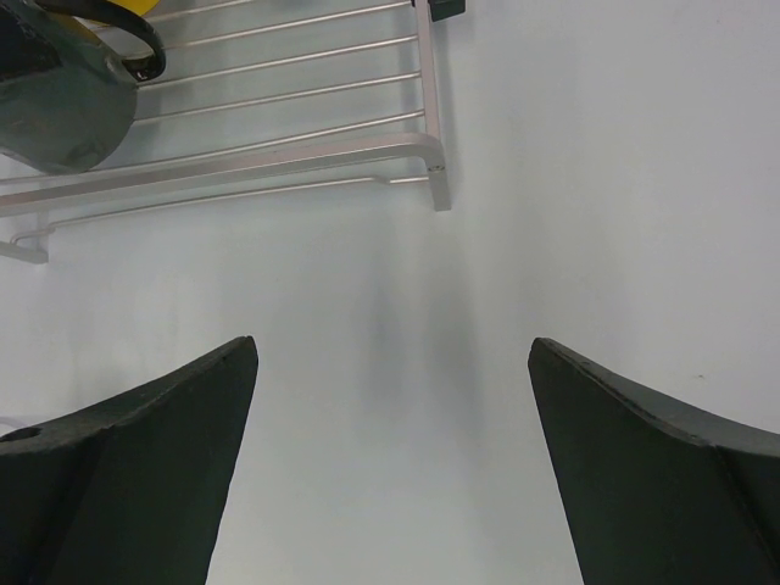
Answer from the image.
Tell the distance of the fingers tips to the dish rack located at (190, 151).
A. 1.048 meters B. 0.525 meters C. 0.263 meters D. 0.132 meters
C. 0.263 meters
